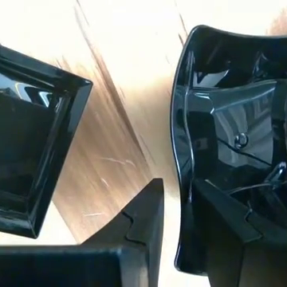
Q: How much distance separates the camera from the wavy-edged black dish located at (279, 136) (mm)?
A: 112 millimeters
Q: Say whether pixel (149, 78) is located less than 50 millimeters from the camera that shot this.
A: no
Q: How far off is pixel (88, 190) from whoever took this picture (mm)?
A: 112 millimeters
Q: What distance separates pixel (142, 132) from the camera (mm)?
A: 111 millimeters
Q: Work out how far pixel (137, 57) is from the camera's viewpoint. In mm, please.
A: 104 millimeters
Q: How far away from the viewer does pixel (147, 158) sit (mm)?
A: 114 millimeters
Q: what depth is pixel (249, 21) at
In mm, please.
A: 108 millimeters
